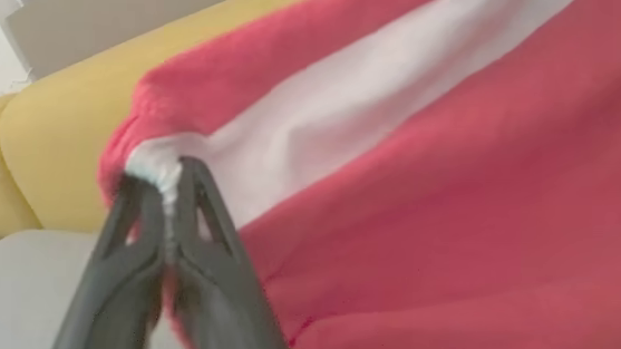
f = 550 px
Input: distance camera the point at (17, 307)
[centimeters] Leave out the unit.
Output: 89.4
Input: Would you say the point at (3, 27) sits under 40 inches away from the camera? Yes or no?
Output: no
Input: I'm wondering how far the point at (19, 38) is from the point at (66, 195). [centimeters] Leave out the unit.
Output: 67.3
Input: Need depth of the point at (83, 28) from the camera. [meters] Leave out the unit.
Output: 1.365
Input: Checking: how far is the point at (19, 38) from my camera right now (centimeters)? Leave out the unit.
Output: 154.9
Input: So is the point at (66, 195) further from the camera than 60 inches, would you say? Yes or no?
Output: no
